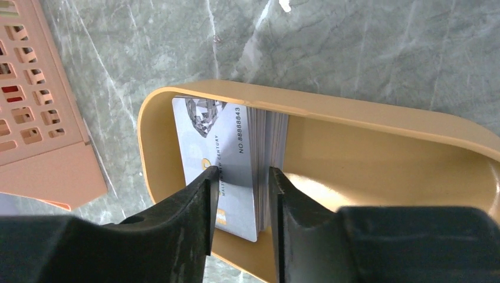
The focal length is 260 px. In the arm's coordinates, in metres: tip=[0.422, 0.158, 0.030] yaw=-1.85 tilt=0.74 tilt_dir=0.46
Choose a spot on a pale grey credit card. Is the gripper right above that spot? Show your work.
Pale grey credit card: pixel (210, 120)
Going straight down, the gripper lands at: (244, 172)
Offset right in the image ≈ -0.015 m
Offset up in the image ≈ 0.031 m
Image right, in the arm's axes = (cos(yaw), sin(yaw)) = (cos(-1.85), sin(-1.85)) = (-0.276, -0.961)
Image up, in the arm's axes = (-sin(yaw), cos(yaw)) = (0.961, -0.276)
Move = offset right * image right + offset up * image up = -0.015 * (-0.276, -0.961) + 0.031 * (0.961, -0.276) = (0.034, 0.006) m
New position = tip + move = (0.422, 0.158) + (0.034, 0.006) = (0.456, 0.164) m
Length of the move = sqrt(0.034^2 + 0.006^2) = 0.035 m
Lined up (within 0.02 m)? 0.035 >= 0.02, so no
